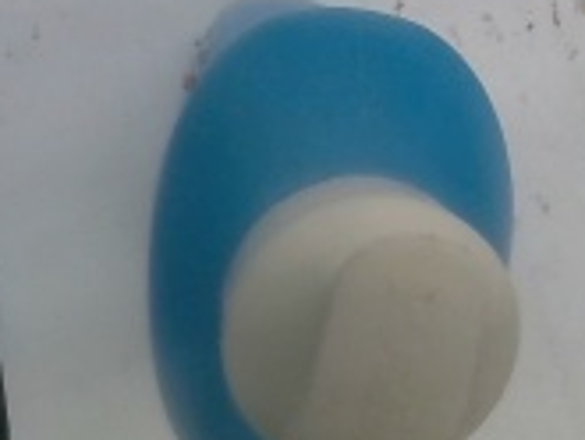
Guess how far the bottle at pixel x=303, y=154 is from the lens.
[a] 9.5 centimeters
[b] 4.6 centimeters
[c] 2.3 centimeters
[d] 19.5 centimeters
[a] 9.5 centimeters
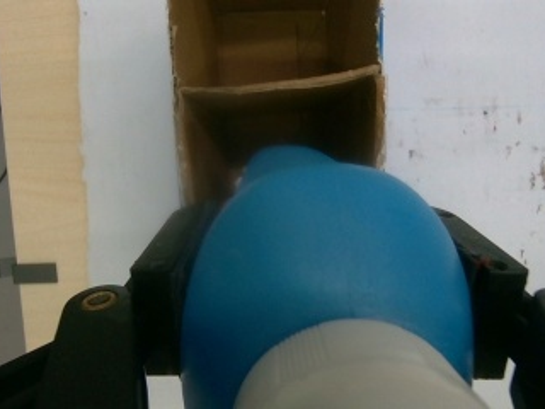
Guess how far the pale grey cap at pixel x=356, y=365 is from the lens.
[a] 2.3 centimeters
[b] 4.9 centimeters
[b] 4.9 centimeters
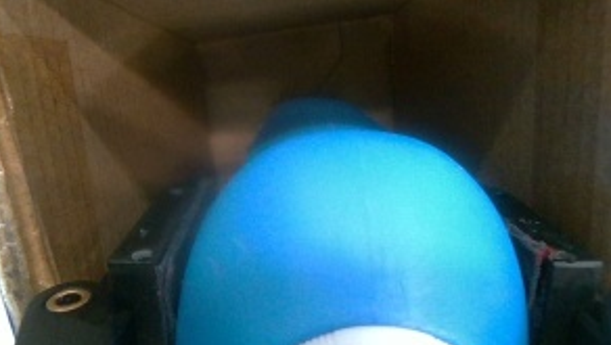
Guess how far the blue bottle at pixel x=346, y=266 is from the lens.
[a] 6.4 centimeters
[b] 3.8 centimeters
[a] 6.4 centimeters
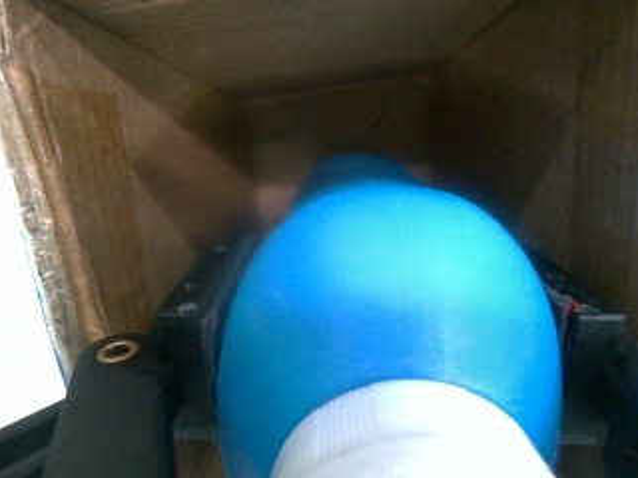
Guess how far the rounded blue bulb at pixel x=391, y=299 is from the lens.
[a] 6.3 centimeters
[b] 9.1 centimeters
[a] 6.3 centimeters
